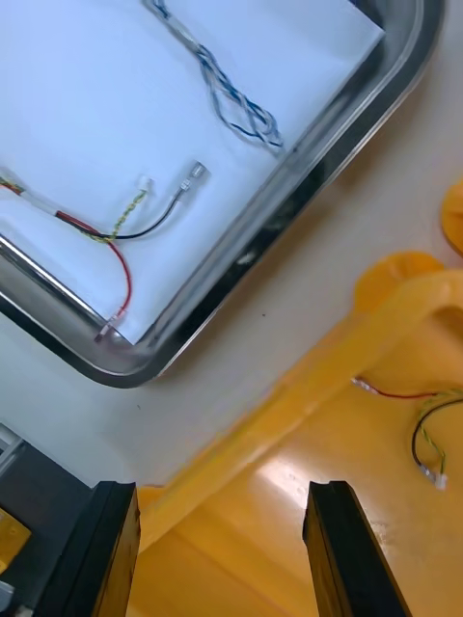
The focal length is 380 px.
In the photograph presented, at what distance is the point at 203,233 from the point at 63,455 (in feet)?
0.73

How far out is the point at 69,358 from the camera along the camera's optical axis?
0.23 meters

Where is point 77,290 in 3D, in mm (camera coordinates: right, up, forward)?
(-94, 11, 245)

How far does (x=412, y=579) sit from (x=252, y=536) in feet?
0.40

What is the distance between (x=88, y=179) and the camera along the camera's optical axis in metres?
0.22

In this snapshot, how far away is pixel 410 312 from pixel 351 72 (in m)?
0.12

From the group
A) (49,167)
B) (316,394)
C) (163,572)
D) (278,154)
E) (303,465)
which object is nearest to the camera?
(316,394)

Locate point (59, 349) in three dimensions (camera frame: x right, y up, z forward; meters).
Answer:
(-0.099, -0.025, 0.229)

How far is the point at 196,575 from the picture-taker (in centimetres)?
30.0

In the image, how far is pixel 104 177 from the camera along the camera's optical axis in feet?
0.71

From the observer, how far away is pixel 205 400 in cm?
26.3

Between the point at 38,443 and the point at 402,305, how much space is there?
0.30 meters

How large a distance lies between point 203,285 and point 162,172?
67 millimetres

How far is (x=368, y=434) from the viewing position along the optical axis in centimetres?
24.4

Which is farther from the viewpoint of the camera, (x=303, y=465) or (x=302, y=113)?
(x=303, y=465)

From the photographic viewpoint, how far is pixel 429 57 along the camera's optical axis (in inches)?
5.77

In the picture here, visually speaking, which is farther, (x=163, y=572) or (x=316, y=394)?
(x=163, y=572)

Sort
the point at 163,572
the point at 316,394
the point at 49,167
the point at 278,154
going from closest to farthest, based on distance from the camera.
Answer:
the point at 316,394 → the point at 278,154 → the point at 49,167 → the point at 163,572

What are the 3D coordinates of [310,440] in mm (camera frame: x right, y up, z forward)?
(58, -88, 254)

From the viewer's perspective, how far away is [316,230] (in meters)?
0.21

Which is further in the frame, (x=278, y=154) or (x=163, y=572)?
(x=163, y=572)

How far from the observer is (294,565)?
299 mm

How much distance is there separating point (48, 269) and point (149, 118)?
0.11 metres
